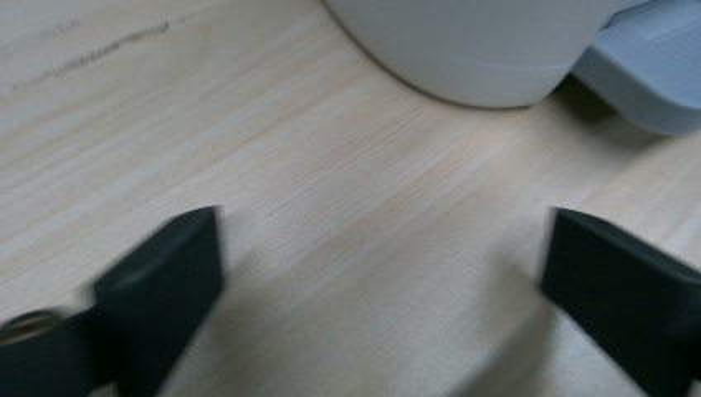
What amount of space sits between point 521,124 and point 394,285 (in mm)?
75

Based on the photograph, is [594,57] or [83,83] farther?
[83,83]

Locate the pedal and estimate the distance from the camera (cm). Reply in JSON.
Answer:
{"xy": [653, 75], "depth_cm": 9.8}

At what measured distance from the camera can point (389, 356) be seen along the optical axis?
0.09 m

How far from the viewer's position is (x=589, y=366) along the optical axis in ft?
0.29

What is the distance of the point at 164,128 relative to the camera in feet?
0.41

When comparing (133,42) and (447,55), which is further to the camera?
(133,42)

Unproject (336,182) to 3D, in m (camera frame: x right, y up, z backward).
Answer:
(-0.005, 0.005, -0.116)

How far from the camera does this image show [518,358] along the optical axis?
3.56 inches

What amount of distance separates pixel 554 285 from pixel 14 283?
0.14 m

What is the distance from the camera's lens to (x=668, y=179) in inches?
4.54

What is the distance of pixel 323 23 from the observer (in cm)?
15.3

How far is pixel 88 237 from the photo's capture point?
0.351 feet

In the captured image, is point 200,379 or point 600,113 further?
point 600,113

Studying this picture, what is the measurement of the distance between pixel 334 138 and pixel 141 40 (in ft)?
0.32

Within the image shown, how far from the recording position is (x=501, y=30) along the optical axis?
0.10 m

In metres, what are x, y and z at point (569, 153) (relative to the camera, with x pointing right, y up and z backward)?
(0.074, 0.015, -0.120)

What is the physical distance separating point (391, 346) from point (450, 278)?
25mm
